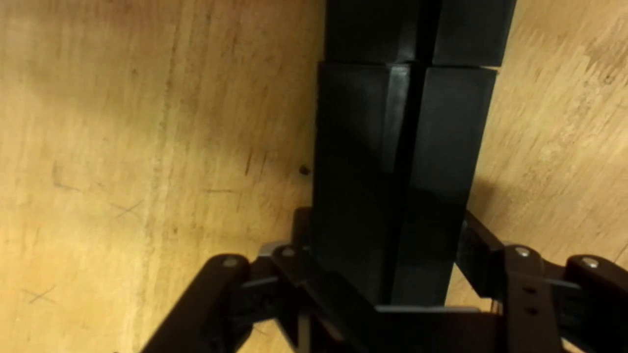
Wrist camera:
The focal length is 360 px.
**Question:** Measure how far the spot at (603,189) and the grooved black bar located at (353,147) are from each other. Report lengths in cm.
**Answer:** 12.3 cm

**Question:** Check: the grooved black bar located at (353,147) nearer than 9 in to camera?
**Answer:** yes

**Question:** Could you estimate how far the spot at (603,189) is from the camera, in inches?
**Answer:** 6.5 in

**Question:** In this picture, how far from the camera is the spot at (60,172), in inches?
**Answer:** 6.0 in

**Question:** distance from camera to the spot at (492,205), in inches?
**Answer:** 6.6 in

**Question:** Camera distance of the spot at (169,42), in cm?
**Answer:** 13.5 cm

